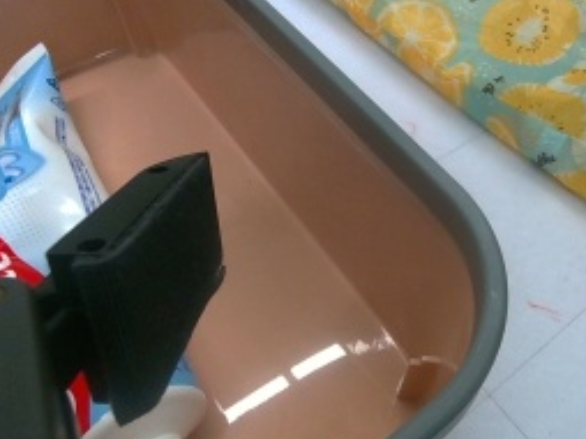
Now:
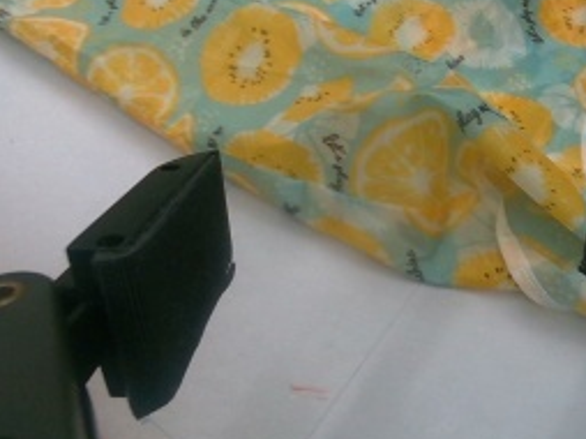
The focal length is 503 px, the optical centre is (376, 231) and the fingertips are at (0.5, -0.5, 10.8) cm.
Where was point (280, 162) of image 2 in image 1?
[554, 114]
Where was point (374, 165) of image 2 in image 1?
out of view
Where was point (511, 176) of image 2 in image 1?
out of view
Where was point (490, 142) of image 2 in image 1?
out of view
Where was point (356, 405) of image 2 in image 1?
out of view
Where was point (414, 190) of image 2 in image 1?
out of view
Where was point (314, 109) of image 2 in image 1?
out of view
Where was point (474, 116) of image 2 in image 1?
out of view
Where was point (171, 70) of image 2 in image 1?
[453, 26]
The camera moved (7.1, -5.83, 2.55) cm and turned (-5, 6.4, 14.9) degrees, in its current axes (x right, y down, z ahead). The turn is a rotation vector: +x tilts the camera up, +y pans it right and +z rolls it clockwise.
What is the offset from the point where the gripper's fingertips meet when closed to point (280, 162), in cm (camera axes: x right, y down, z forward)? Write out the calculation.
In image 1: (554, 114)
Lens distortion: small
Corrected for the turn = (554, 114) rotated by (5, -6.4, -14.9) degrees = (456, 36)
Parallax in x = 456 - 280 = 176 px
Pixels from centre = 456 - 376 = 80 px
Depth = (focal length * move right - pixels from centre * move ahead) / parallax = (503 * 7.1 - 80 * 2.55) / 176 = (3571.3 - 204) / 176 = 3367.3 / 176 = 19.1 cm
Right of the camera = (x - centre x) * depth / focal length = (280 - 376) * 19.1 / 503 = -3.6 cm
Down from the camera = (y - centre y) * depth / focal length = (162 - 231) * 19.1 / 503 = -2.6 cm
Offset = (right, down, depth) - fingertips = (-3.6, -2.6, 19.1) - (0.5, -0.5, 10.8) = (-4.1, -2.1, 8.3) cm
Is that point where the fingertips would close? no
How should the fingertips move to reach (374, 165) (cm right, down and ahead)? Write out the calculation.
In image 1: out of view, so can't triangulate
Depth by eye ~ 18.3 cm
Right of the camera = (x - centre x) * depth / focal length = (374 - 376) * 18.3 / 503 = -0.1 cm
Down from the camera = (y - centre y) * depth / focal length = (165 - 231) * 18.3 / 503 = -2.4 cm
Offset = (right, down, depth) - fingertips = (-0.1, -2.4, 18.3) - (0.5, -0.5, 10.8) = (-0.6, -1.9, 7.5) cm
Is that point where the fingertips would close? no
